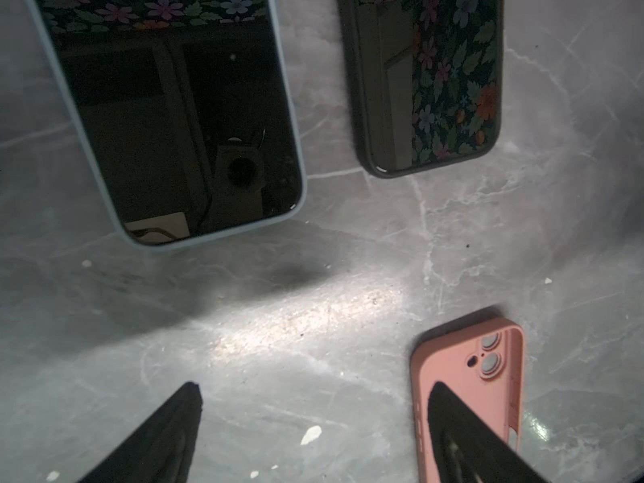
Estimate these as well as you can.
**Question:** Find the distance between the black-rimmed phone at (x=427, y=83) and the camera. (in cm) Tell me briefly.
**Answer:** Roughly 12.1 cm.

**Question:** I want to point straight at the black-rimmed phone at (x=427, y=83). In my camera view, up or down? Answer in a sentence.
**Answer:** Move up in the image.

**Question:** Would the hand remain short of the pink case at (x=468, y=359) following a 8 cm forward move along its axis? True or false?
**Answer:** False.

**Question:** Check whether the light-blue-rimmed phone at (x=179, y=125) lies right of the TCP. True or false?
**Answer:** False.

**Question:** My fingers vs the black-rimmed phone at (x=427, y=83): how far apart, left to right (cm)? Tell me briefly.
**Answer:** Something like 5.1 cm to the right.

**Question:** Along the approach vector, what's the offset from the TCP to the light-blue-rimmed phone at (x=179, y=125) (cm)? Tell me briefly.
**Answer:** Something like 4.7 cm.

**Question:** is the pink case at (x=468, y=359) left of the jaws
True or false?
**Answer:** False.

**Question:** Hand frame: the light-blue-rimmed phone at (x=179, y=125)'s up/down offset from the tool axis (cm)? Tell me briefly.
**Answer:** Just 8.0 cm up.

